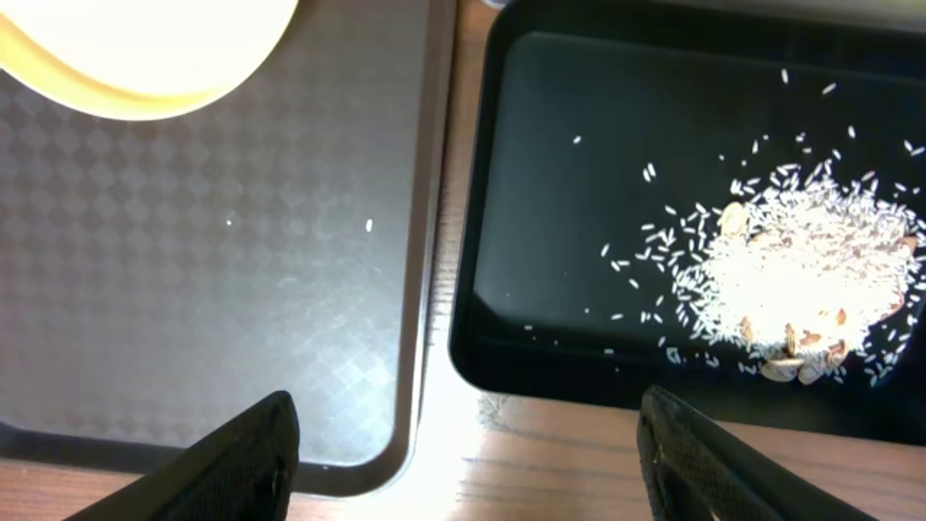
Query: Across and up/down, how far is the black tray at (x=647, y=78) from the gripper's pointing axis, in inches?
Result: The sideways and vertical offset from the gripper's axis to the black tray at (x=647, y=78) is 3.7 in to the right and 2.2 in up.
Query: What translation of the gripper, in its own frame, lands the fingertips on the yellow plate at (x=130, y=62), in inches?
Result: Shift 6.6 in to the left, 2.5 in up and 7.1 in forward.
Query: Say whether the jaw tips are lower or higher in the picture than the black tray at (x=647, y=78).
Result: In the picture, the jaw tips appear lower than the black tray at (x=647, y=78).
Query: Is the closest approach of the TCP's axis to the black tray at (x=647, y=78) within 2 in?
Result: no
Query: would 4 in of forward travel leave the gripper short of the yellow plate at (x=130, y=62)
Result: yes
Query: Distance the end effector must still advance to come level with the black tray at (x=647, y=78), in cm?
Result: That'd be 17.8 cm.
